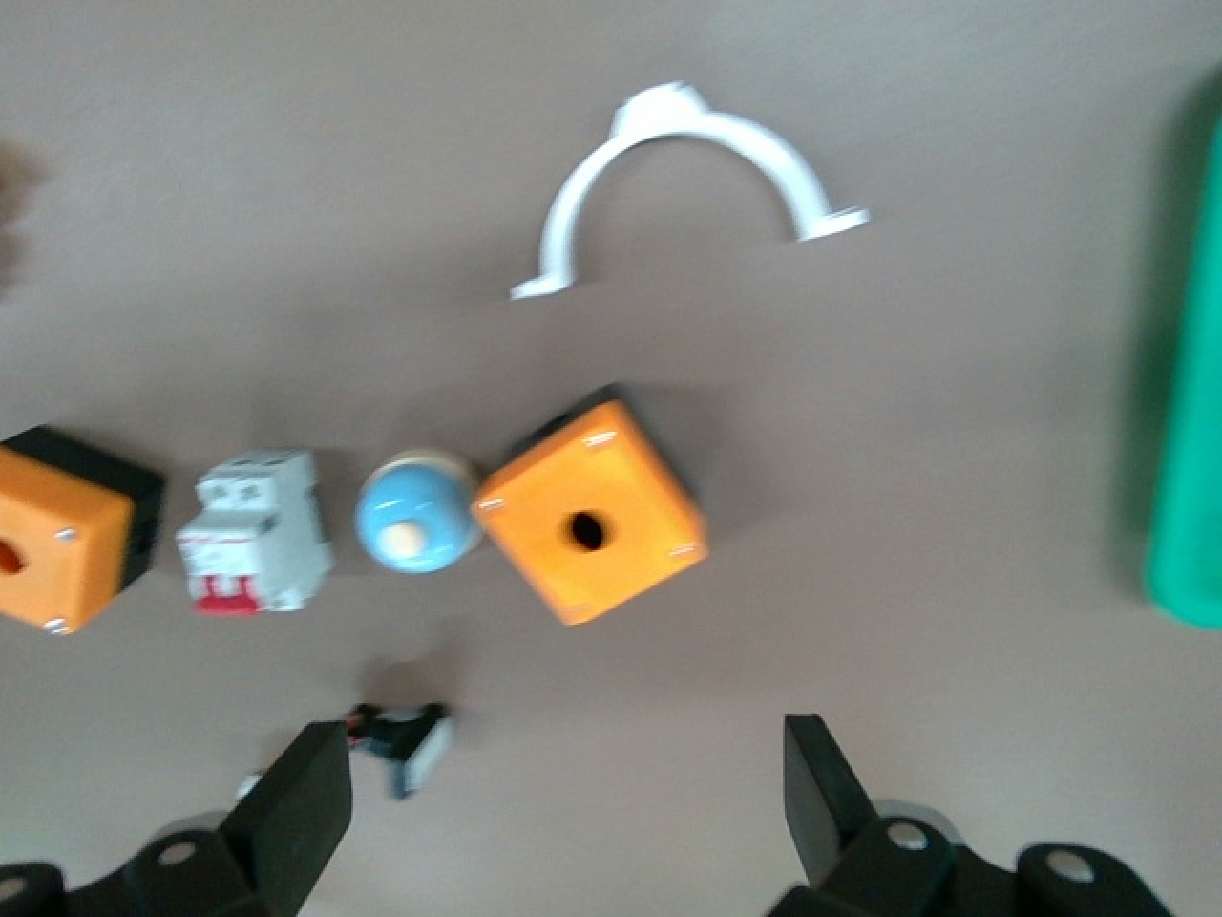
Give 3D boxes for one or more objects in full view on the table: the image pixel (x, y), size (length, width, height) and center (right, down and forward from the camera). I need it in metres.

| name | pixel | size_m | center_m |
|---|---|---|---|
| white circuit breaker | [258, 543] | [0.077, 0.043, 0.066] | [-0.181, 0.037, 0.383] |

